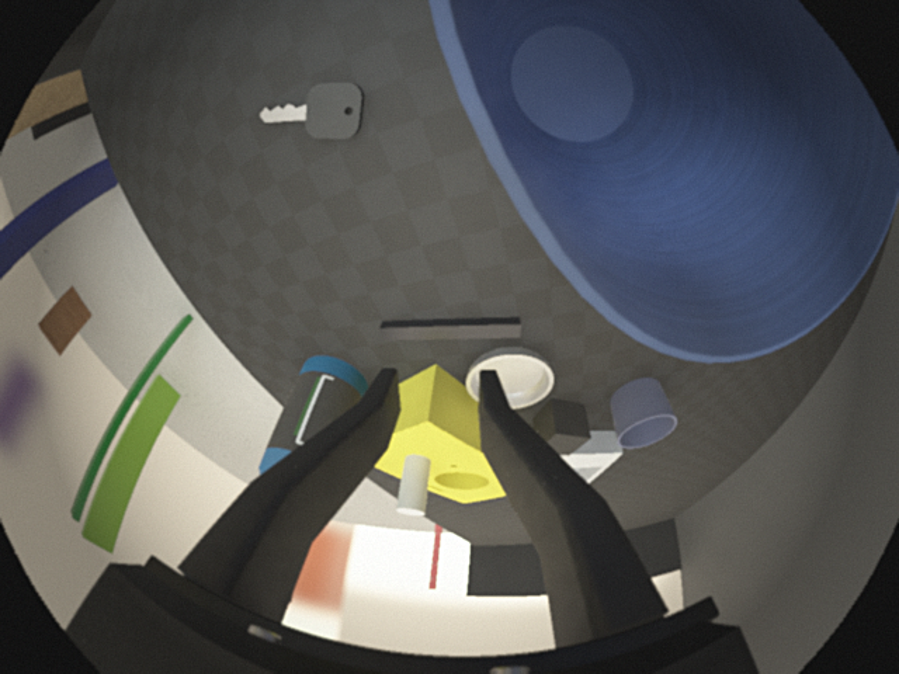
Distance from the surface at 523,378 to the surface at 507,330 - 2 inches
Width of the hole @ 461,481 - 2 inches
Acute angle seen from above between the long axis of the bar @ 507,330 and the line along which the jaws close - 5 deg
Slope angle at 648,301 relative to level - 90 deg
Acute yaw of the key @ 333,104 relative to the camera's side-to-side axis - 10 deg
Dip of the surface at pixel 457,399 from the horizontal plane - 90 deg
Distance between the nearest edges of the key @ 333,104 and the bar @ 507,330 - 4 inches
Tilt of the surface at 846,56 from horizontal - 89 deg
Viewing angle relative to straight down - 44 deg
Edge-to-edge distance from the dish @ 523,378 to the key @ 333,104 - 5 inches
